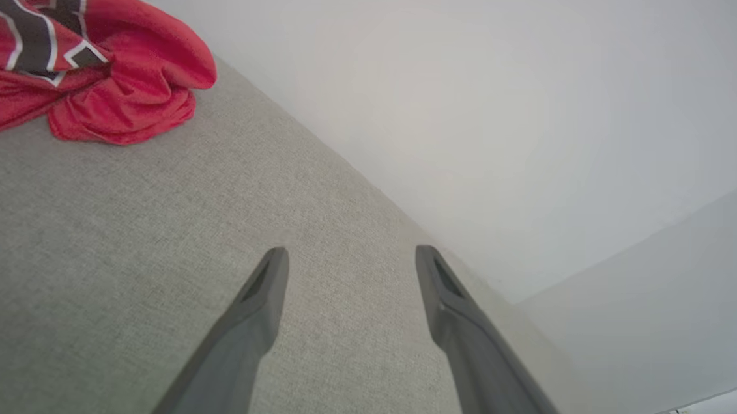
(1) Does the camera see the spot at pixel x=343, y=331 at a greater distance than the spot at pixel x=665, y=127?
Solution: no
(2) From this vantage point, how far off is the spot at pixel x=466, y=84?
Solution: 53 centimeters
(3) Which one's nearer, the spot at pixel x=710, y=90 or the spot at pixel x=212, y=219?
Solution: the spot at pixel x=212, y=219
(4) What's the distance from my viewpoint to the spot at pixel x=689, y=56?
Solution: 48 centimeters
(5) What's the depth to the spot at pixel x=473, y=411?
Solution: 6 centimeters
(6) Based on this photo, what's the distance between the spot at pixel x=466, y=84 and the spot at pixel x=665, y=127?
Solution: 37 centimeters
